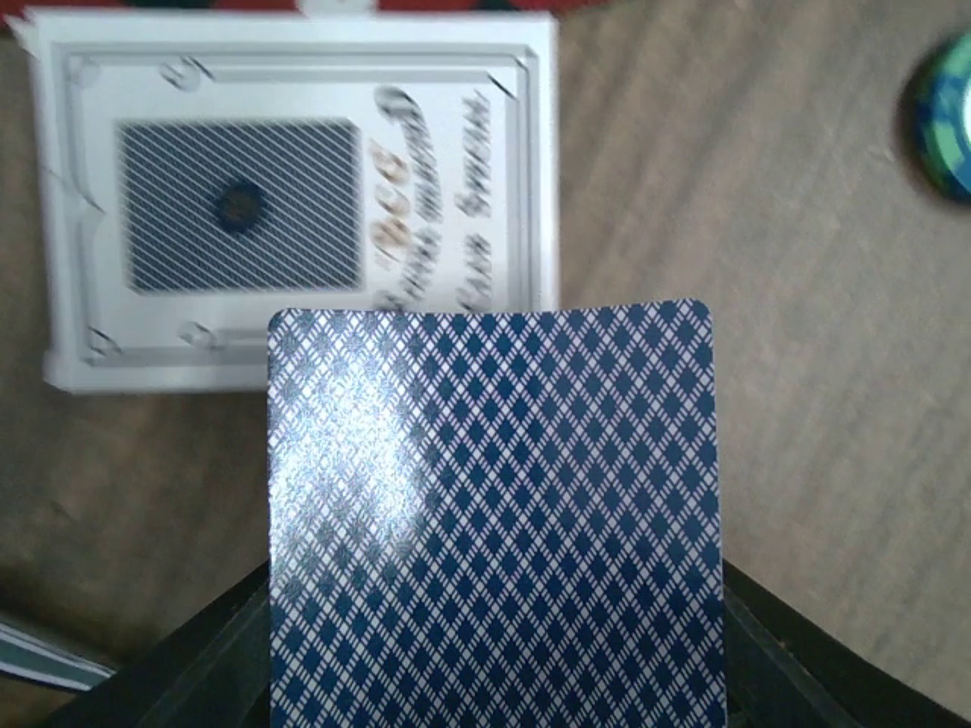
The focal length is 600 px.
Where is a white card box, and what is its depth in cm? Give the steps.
Pixel: (386, 143)
Edges: (43, 200), (556, 200)
Span in the image = 556 - 43 = 513 px
Actual span ≈ 8.9 cm
Distance from the camera = focal length * actual span / span in the image = 600 * 8.9 / 513 = 10.4 cm
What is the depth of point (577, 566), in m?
0.07
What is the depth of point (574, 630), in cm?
7.1
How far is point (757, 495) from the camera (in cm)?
13.4
